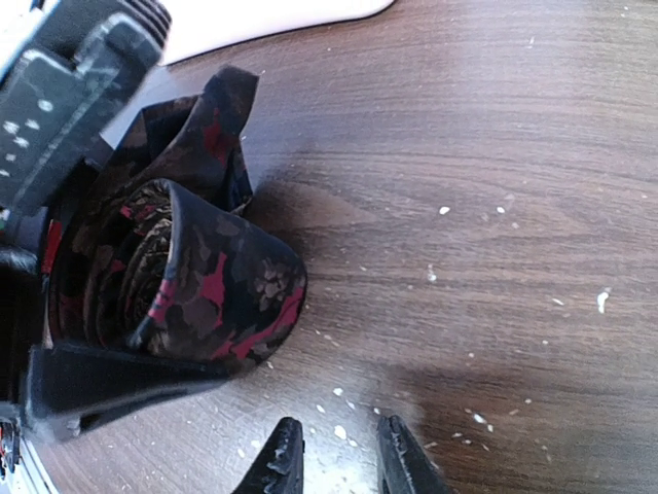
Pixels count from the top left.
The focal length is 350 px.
- Which of these two is further from the camera: the surface at column 330, row 341, the surface at column 49, row 301? Answer in a sentence.
- Of the surface at column 330, row 341 and the surface at column 49, row 301, the more distant from the viewpoint is the surface at column 330, row 341.
- I'd like the distance from the camera to the surface at column 365, row 306. A rough figure will do. Answer in a sentence.
- The range from the camera to the surface at column 365, row 306 is 129 mm.
- In this image, which is closer: the surface at column 307, row 301 or the surface at column 117, row 310? Answer in a sentence.
- Between the surface at column 307, row 301 and the surface at column 117, row 310, the one that comes first in depth is the surface at column 117, row 310.
- Tell me the distance from the viewpoint to the surface at column 519, row 209. A rough figure will do. Answer in a sentence.
- The surface at column 519, row 209 has a depth from the camera of 113 mm.
- Give me the depth of the surface at column 543, row 113. A rough figure will do. Answer in a sentence.
- The distance from the camera to the surface at column 543, row 113 is 119 mm.
- I want to know how far the surface at column 49, row 301 is from the surface at column 307, row 301. A rough figure will do. Answer in a sentence.
- Going straight from the surface at column 49, row 301 to the surface at column 307, row 301 covers 97 mm.
